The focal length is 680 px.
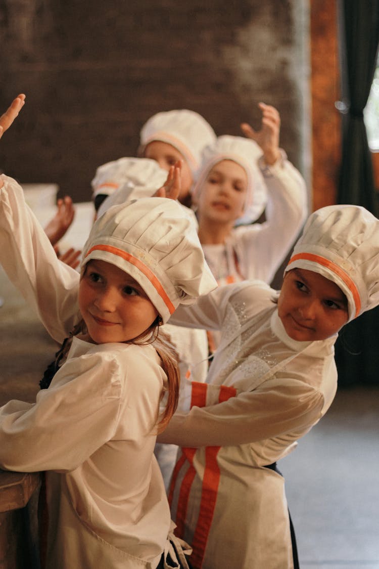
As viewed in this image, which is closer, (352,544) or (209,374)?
(209,374)

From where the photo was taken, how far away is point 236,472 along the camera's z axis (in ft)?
5.64

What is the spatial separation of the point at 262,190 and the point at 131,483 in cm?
189

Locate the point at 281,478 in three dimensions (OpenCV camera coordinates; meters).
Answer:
(0.24, 0.50, 1.76)

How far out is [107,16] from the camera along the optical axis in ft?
14.3

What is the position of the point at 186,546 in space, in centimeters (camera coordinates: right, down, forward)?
(-1, 62, 161)

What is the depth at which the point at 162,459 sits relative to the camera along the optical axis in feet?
7.32

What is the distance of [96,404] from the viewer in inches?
48.6

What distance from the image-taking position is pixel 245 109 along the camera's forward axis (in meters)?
4.46

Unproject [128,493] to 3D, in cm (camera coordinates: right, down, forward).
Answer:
(-12, 42, 137)

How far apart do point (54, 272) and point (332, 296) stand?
2.13 feet

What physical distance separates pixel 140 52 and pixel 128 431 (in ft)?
11.7

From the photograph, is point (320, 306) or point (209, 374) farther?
point (209, 374)

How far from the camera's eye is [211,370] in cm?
199

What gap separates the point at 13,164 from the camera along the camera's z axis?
450 cm

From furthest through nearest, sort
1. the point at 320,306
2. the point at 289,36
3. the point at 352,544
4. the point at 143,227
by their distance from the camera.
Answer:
the point at 289,36
the point at 352,544
the point at 320,306
the point at 143,227

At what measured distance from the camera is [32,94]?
4.41 metres

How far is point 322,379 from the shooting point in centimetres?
171

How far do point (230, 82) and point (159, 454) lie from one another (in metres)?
2.90

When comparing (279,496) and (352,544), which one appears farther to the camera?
(352,544)

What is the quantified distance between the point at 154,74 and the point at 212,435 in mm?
3269

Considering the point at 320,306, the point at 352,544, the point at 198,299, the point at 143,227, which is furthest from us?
the point at 352,544

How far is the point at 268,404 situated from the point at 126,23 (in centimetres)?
340
